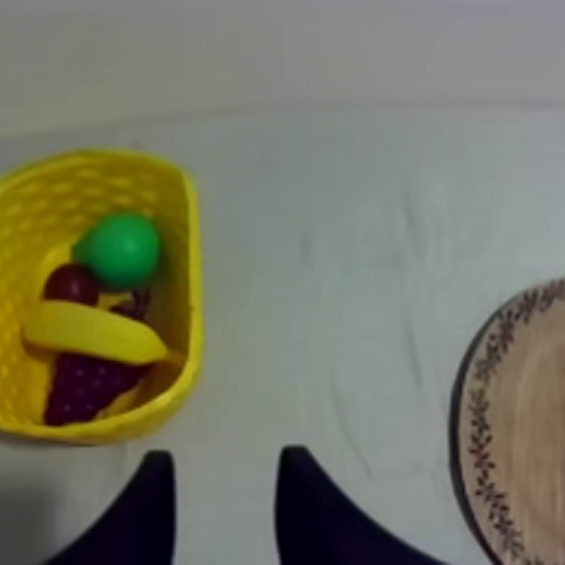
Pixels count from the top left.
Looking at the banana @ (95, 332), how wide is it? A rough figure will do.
I'd say 4 centimeters.
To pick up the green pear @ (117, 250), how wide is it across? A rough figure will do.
7 centimeters
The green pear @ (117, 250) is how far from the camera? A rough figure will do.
About 49 centimeters.
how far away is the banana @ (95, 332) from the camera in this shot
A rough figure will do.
Around 45 centimeters.
